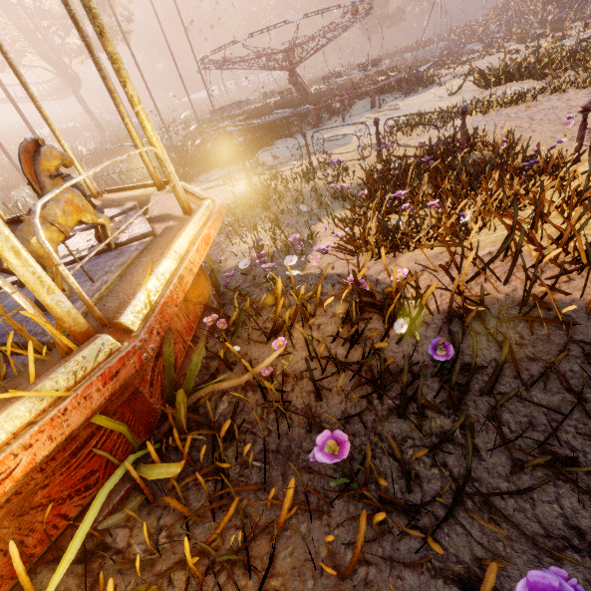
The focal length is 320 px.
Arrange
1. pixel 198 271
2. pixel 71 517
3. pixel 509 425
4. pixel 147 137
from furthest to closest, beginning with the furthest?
1. pixel 198 271
2. pixel 147 137
3. pixel 71 517
4. pixel 509 425

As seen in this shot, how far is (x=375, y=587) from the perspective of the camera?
1367mm

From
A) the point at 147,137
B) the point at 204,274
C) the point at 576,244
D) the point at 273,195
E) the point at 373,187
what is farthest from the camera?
the point at 273,195

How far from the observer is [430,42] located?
39718mm

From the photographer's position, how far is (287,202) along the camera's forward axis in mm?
7614

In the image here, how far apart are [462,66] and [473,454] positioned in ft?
76.8

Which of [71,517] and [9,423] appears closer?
[9,423]

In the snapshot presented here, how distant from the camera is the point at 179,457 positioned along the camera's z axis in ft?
7.36

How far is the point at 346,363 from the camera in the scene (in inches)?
93.3

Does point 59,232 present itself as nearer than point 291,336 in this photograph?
Yes

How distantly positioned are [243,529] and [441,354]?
1442mm

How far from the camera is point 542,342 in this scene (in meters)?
1.93

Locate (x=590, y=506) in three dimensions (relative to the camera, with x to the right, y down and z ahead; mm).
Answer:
(1287, 921, 1345)

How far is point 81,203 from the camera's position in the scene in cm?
247

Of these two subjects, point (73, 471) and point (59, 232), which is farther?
point (59, 232)

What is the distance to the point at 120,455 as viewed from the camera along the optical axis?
2.02 m

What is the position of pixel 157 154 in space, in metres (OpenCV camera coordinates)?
(-1.20, -1.23, 2.84)

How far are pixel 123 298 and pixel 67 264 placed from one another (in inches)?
71.7

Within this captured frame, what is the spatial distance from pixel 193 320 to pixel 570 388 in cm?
283

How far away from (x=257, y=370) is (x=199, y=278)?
152cm

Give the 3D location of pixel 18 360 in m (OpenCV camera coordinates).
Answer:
(-1.65, 0.39, 1.92)

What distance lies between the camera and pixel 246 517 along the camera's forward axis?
1784 mm

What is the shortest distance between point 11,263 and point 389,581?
6.80 feet
